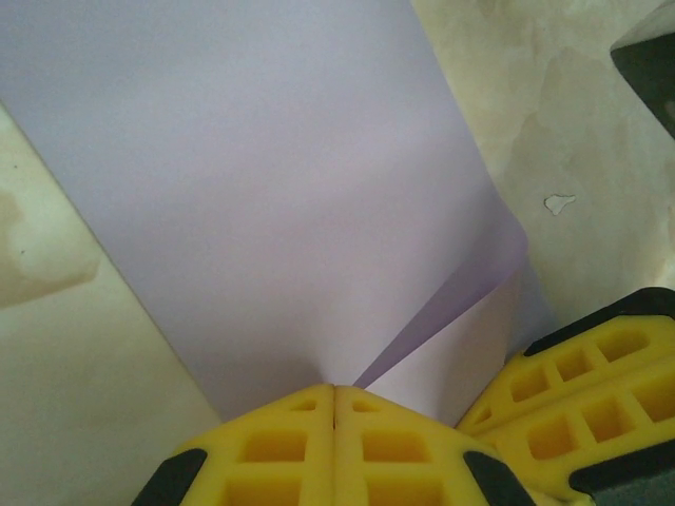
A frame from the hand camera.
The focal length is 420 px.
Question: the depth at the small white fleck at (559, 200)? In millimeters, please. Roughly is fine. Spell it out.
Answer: One hundred thirty-nine millimetres

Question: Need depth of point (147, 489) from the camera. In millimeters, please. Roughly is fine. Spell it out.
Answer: Fifty-five millimetres

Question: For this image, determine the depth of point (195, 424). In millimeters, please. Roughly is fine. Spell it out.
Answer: Eighty-three millimetres

